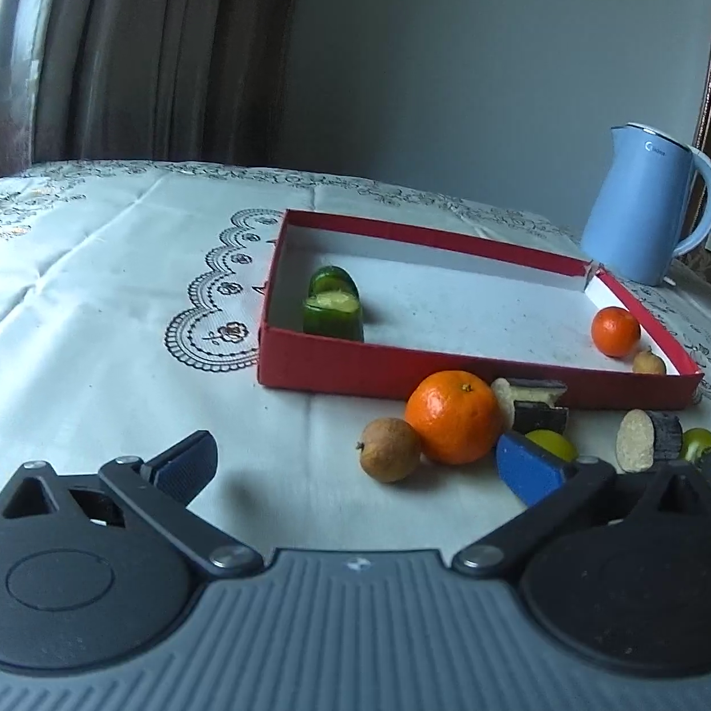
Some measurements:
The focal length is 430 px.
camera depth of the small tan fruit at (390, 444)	16.0 centimetres
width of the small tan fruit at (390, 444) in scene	2.4 centimetres
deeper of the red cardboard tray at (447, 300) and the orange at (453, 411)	the red cardboard tray
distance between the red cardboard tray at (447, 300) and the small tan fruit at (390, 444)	18.3 centimetres
